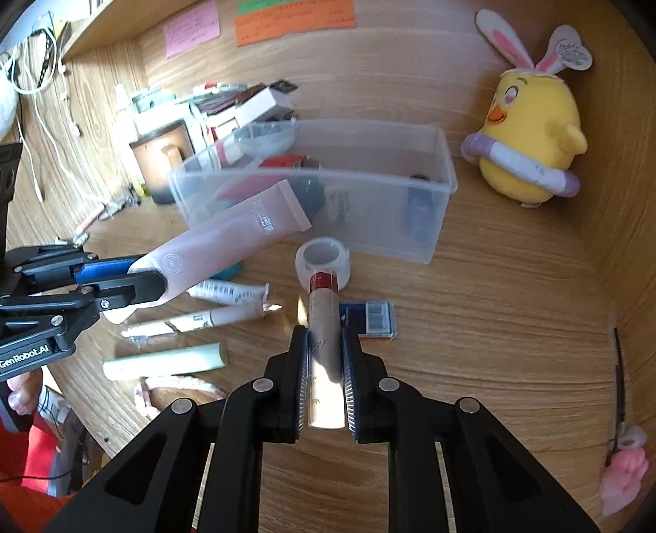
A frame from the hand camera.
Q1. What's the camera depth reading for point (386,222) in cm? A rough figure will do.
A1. The distance from the camera to point (386,222) comes out to 19 cm.

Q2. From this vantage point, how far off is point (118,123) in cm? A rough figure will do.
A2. In camera coordinates, point (118,123) has a depth of 28 cm.

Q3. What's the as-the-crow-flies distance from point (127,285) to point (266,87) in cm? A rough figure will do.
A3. As the crow flies, point (127,285) to point (266,87) is 35 cm.

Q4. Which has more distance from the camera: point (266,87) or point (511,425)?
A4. For point (511,425) versus point (266,87), the deeper object is point (266,87).

